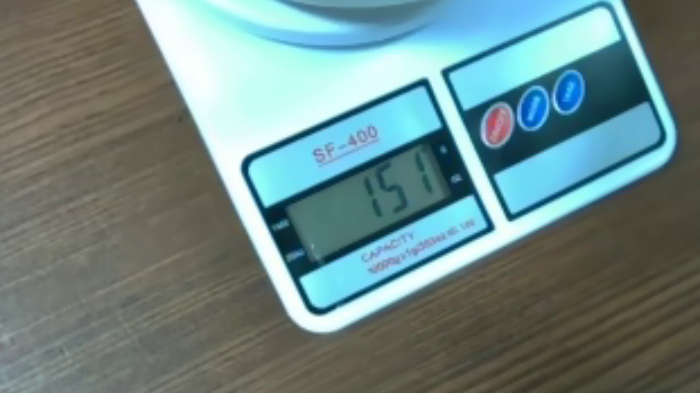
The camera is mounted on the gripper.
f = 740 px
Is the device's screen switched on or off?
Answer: Switched on
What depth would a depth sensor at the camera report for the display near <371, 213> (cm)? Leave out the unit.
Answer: 24.0
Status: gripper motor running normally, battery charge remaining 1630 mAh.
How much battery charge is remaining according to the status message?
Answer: The battery has 1630 mAh of charge remaining.
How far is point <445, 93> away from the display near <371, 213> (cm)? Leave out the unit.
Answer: 4.7
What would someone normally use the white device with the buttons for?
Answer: It is a scale, normally used for weighing things such as food ingredients.
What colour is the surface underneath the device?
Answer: The surface underneath is brown.
